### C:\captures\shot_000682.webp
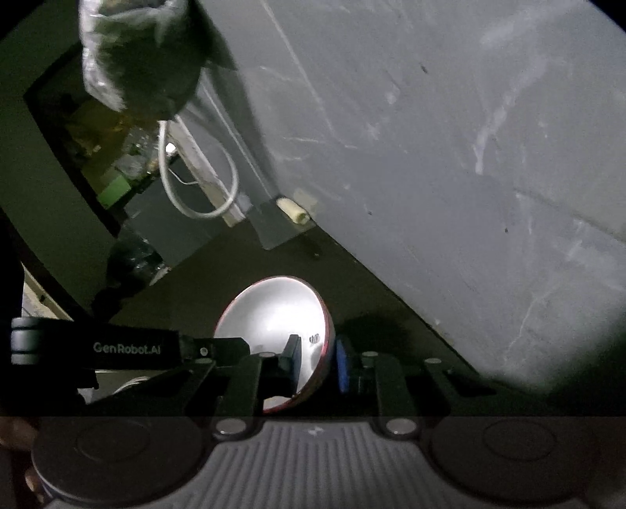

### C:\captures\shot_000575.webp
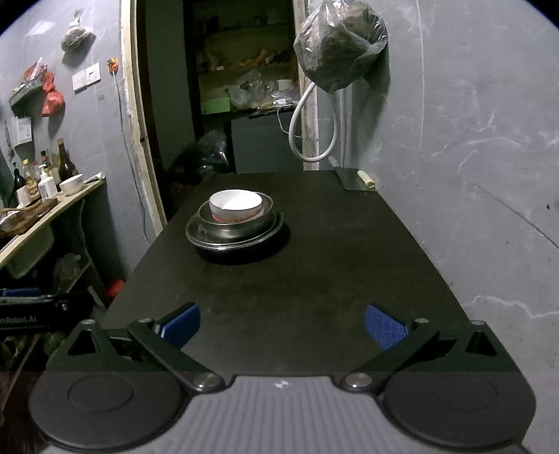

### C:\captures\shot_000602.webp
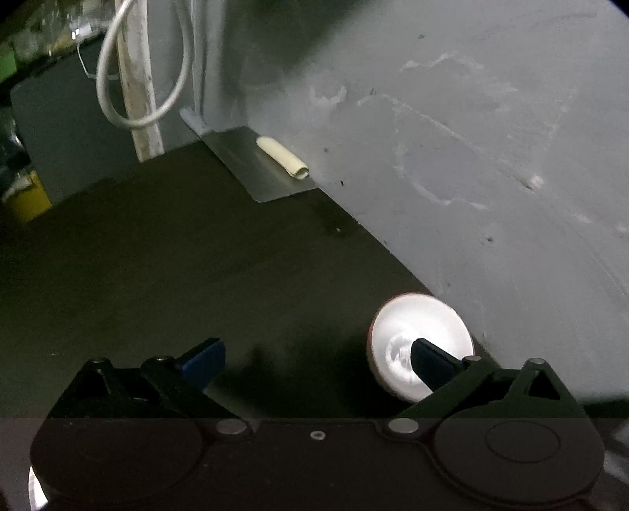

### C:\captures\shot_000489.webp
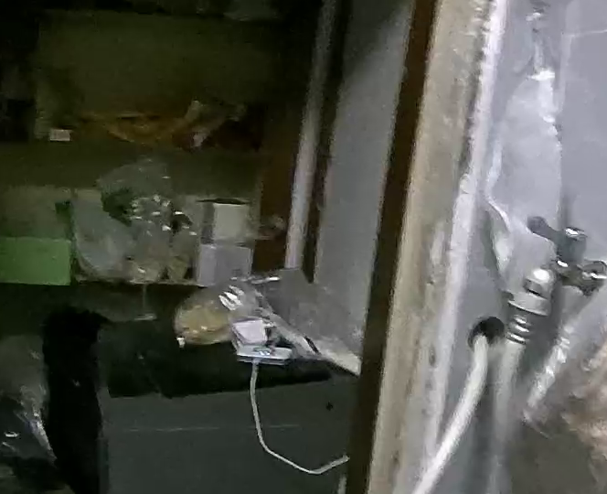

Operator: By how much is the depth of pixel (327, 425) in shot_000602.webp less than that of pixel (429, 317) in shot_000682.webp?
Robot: 0.153 m
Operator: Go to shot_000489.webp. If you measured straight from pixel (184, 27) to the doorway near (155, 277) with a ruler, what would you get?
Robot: About 0.692 m
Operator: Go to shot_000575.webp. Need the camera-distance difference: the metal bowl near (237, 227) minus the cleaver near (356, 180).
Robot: About -0.285 m
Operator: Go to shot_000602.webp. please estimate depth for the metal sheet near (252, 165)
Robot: About 0.346 m
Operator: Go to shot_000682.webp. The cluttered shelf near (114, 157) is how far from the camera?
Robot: About 1.455 m
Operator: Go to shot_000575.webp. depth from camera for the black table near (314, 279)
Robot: About 0.345 m
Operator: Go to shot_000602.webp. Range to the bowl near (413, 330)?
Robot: About 0.222 m
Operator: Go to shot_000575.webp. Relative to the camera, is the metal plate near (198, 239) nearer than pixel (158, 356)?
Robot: No
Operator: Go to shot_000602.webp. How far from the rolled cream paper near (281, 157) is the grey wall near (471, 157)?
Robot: About 0.232 m
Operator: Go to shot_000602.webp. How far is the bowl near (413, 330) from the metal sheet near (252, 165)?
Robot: About 0.267 m
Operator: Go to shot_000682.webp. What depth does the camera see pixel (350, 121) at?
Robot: About 0.137 m
